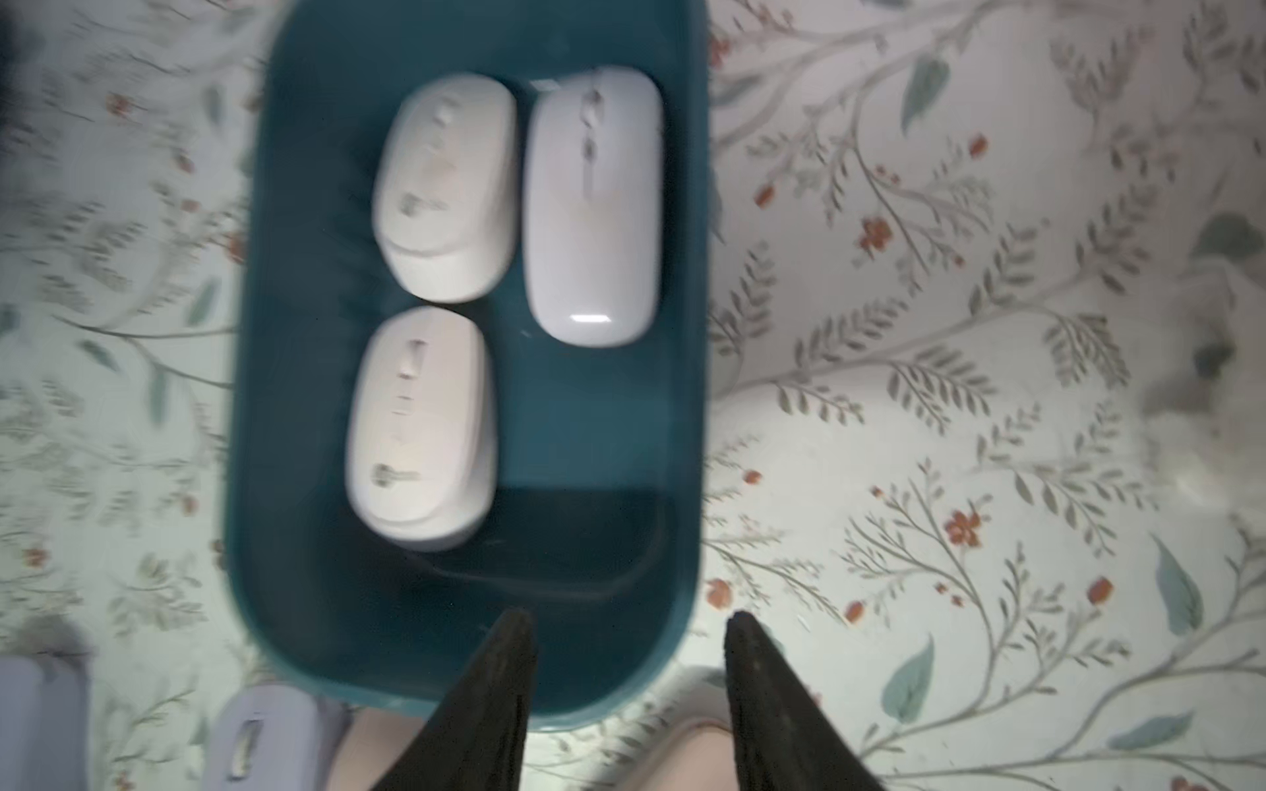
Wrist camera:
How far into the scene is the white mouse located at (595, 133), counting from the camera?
17.7 centimetres.
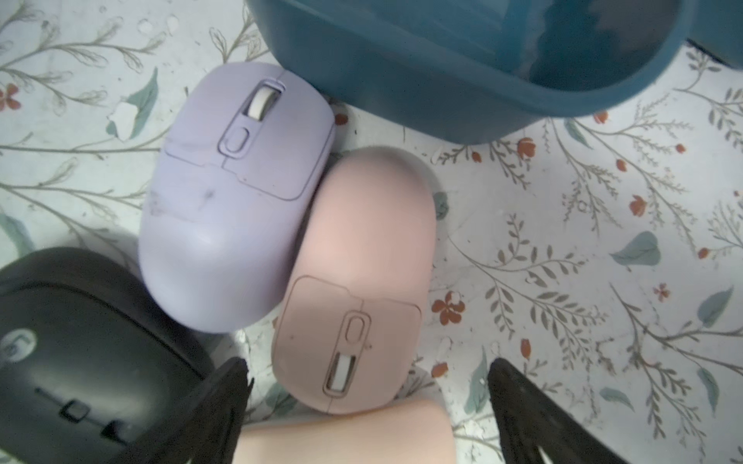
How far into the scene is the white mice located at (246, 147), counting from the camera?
9.7 centimetres.
